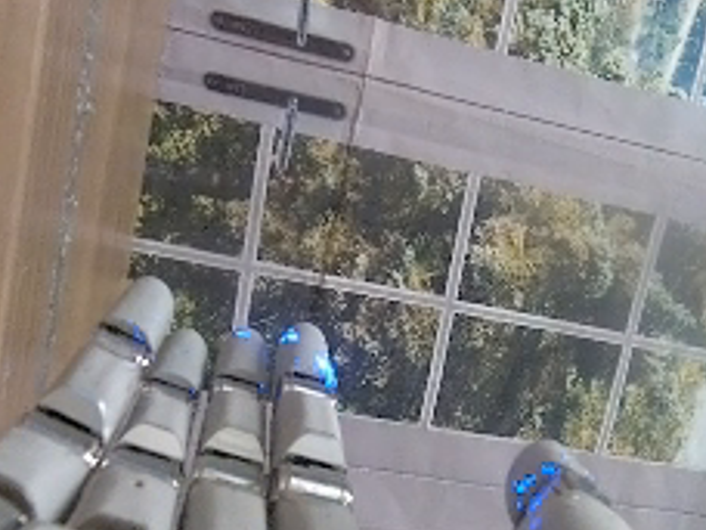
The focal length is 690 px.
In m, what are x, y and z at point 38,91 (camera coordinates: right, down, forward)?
(-0.128, -0.063, 0.297)

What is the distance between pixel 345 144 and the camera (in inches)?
25.63

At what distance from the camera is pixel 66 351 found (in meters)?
0.42

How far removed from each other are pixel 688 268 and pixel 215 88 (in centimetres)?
48.3

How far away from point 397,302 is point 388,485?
170 mm

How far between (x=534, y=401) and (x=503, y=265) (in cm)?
13.2

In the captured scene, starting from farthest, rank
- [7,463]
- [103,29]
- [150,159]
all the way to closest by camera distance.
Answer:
[150,159] > [103,29] > [7,463]

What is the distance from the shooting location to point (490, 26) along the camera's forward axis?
668mm

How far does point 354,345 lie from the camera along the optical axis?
661 mm

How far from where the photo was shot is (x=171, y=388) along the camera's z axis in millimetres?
141

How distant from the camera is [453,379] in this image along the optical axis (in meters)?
0.68

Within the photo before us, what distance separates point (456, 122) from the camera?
66.7cm

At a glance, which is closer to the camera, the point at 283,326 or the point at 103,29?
the point at 103,29

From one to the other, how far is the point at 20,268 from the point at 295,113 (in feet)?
1.22

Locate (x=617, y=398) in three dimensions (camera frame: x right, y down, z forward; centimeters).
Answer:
(27.3, 12.9, 70.9)

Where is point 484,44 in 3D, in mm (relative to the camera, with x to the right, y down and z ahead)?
(117, -174, 668)

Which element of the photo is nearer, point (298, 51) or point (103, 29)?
point (103, 29)

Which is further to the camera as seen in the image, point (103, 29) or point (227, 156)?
point (227, 156)

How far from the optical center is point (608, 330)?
0.70 meters

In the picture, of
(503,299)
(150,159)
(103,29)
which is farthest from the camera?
(503,299)

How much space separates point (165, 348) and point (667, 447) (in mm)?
702

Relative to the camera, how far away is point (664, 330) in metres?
0.71

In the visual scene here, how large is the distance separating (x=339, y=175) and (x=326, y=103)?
0.186 feet
